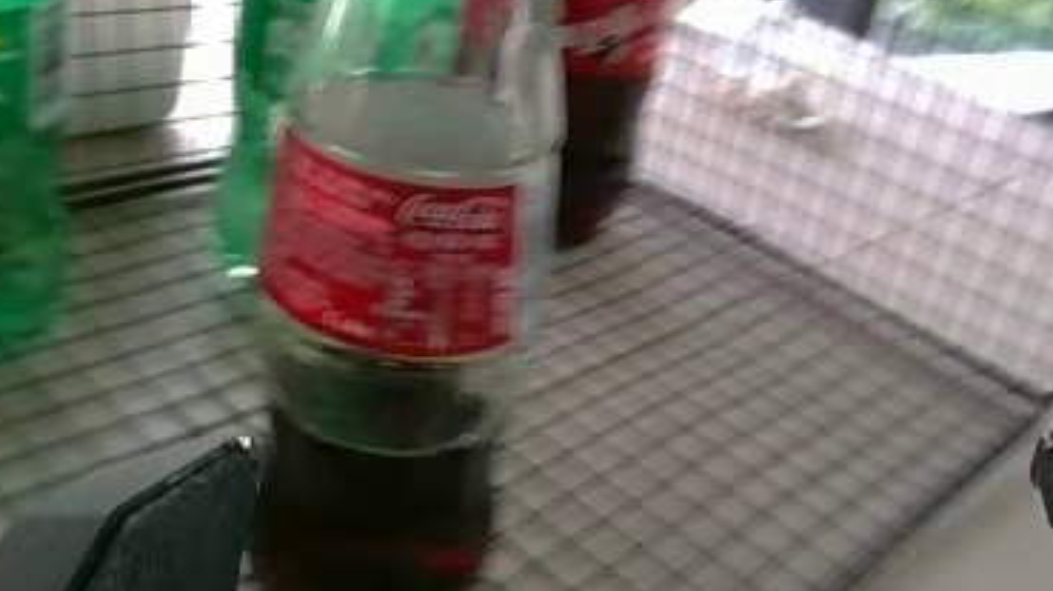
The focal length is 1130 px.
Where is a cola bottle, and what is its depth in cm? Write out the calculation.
Position in the image: (409, 226)
Edge pixels: (274, 168), (549, 205)
Size in the image = √((549 - 274)² + (205 - 168)²) = 277 px
Physical size ≈ 5.1 cm
Distance from the camera = focal length · physical size / size in the image = 1130 · 5.1 / 277 = 20.8 cm
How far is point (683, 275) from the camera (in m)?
0.414
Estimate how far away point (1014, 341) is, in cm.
42.0
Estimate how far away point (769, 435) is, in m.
0.337
